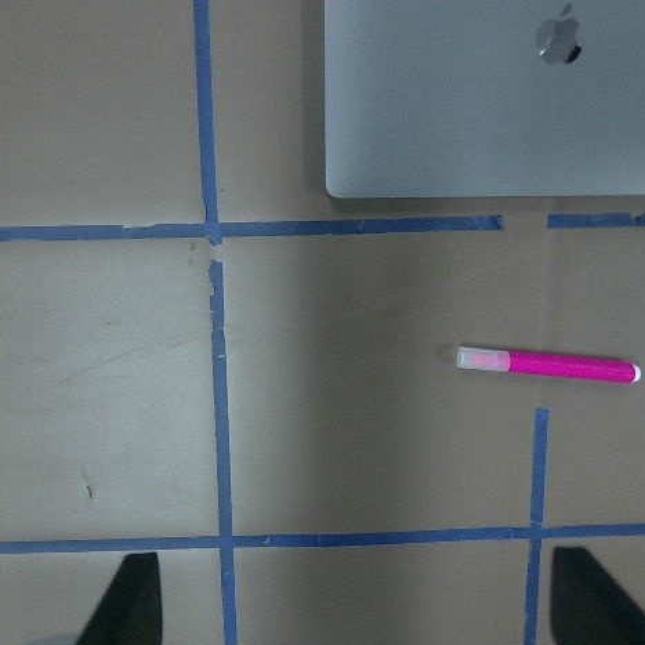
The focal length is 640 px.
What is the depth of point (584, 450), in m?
0.49
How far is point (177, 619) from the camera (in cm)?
50.8
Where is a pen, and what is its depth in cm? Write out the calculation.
Location: (547, 365)
Edge pixels: (457, 356), (641, 373)
Size in pixels = sqrt((641 - 457)^2 + (373 - 356)^2) = 185 px
Real size ≈ 13.5 cm
Depth = focal length * real size / size in pixels = 640 * 13.5 / 185 = 46.7 cm
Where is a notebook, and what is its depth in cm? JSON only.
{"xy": [533, 98], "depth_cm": 42.9}
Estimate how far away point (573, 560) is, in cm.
13.6
